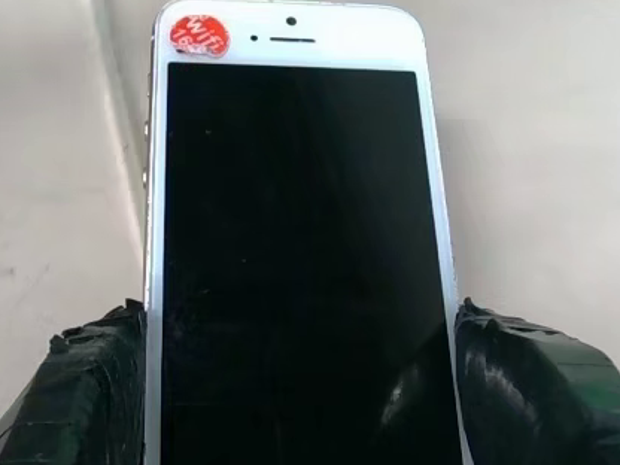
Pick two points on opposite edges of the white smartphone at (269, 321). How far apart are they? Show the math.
Real size ≈ 5.2 cm
Opposite edges: (148, 321), (452, 321)
Size in pixels = 452 - 148 = 304 px
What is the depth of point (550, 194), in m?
0.146
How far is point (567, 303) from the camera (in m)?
0.136
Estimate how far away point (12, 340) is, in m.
0.124
